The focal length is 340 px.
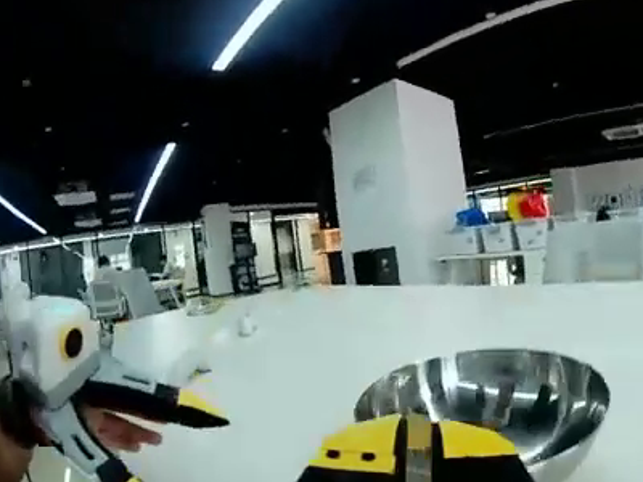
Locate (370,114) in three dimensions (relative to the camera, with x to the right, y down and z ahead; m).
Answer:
(0.449, -1.288, 3.269)

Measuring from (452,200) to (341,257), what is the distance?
54.64 inches

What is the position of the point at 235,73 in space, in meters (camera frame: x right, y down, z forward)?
(-0.928, -1.598, 2.954)

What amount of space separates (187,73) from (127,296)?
6.727ft

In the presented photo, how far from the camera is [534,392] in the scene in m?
0.241

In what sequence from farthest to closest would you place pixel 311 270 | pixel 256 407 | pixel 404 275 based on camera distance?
pixel 311 270 > pixel 404 275 > pixel 256 407

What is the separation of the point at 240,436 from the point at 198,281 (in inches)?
261.20

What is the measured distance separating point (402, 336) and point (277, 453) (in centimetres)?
45.8

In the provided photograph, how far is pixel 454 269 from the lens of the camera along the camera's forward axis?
9.383 ft

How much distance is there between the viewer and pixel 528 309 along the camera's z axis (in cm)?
72.0

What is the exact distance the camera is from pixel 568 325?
530 mm

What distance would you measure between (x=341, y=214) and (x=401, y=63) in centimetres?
170.5

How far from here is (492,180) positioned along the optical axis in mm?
5492

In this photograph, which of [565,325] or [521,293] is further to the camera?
[521,293]

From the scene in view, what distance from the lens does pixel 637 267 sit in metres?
0.894

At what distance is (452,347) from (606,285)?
63.4cm

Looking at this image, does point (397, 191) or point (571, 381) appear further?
point (397, 191)

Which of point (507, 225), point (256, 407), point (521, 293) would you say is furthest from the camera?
point (507, 225)

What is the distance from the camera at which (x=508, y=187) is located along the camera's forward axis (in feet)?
17.891

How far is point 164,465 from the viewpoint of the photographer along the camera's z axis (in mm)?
307

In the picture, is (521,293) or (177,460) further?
(521,293)

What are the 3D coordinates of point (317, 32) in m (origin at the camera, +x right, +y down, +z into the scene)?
(-0.146, -1.756, 2.509)

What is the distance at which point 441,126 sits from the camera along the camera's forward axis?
3334 mm
